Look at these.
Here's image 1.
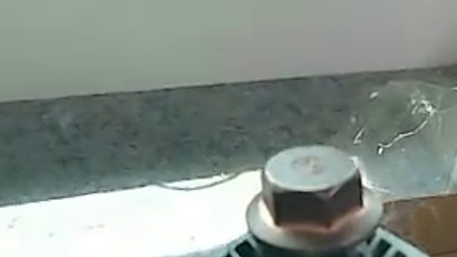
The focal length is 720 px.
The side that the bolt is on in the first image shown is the right.
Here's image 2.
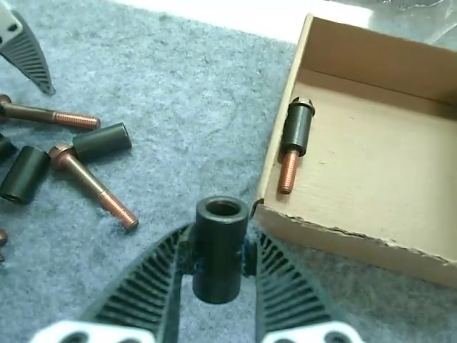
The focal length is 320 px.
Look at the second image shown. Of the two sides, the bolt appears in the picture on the left.
